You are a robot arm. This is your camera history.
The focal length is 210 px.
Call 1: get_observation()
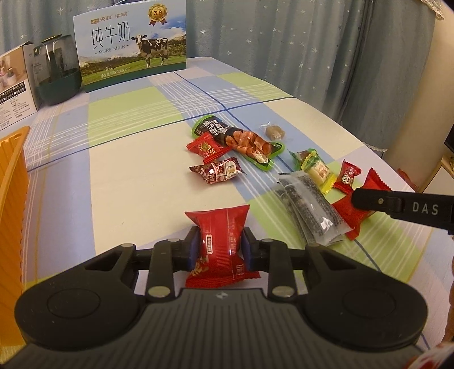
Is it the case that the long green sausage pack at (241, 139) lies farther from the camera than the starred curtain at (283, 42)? No.
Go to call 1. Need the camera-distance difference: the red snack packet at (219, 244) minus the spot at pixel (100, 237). My estimate is -3.2 cm.
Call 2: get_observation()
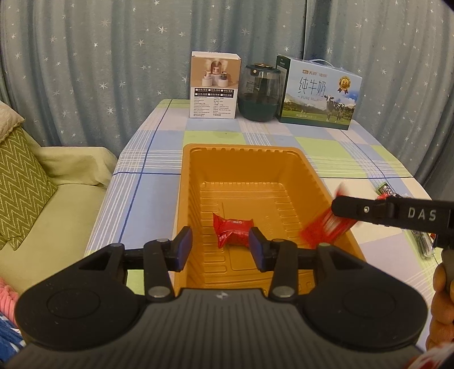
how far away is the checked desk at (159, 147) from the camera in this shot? About 46.4 cm from the camera.
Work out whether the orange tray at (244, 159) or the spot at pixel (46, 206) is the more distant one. I'd go with the spot at pixel (46, 206).
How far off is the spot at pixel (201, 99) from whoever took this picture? The spot at pixel (201, 99) sits about 57.0 cm away.
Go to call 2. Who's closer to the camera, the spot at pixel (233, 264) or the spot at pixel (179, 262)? Closer: the spot at pixel (179, 262)
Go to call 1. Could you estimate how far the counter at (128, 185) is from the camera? Estimated at 21.1 cm.
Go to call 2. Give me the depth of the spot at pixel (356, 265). Roughly 6.9 cm from the viewpoint.
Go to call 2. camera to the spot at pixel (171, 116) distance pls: The spot at pixel (171, 116) sits about 59.9 cm away.
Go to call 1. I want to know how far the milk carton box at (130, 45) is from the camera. About 39.8 cm from the camera.
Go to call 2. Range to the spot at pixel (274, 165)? Estimated at 38.5 cm.
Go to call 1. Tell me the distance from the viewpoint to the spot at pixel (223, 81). Around 43.9 cm.
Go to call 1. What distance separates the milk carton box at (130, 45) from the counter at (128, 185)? It's about 39.2 cm.
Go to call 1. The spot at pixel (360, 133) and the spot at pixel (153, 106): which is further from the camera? The spot at pixel (360, 133) is farther.
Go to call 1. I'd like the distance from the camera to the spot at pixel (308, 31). The depth is 79.6 cm.
